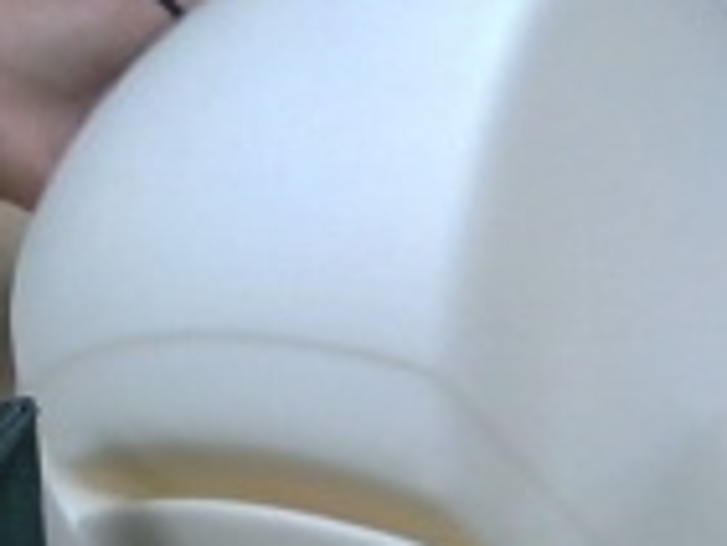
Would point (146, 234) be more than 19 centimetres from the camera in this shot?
no

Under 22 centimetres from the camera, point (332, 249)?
yes

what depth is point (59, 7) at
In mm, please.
286

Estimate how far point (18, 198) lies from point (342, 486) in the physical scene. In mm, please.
211

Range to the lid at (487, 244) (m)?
0.102

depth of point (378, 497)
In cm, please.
9.7

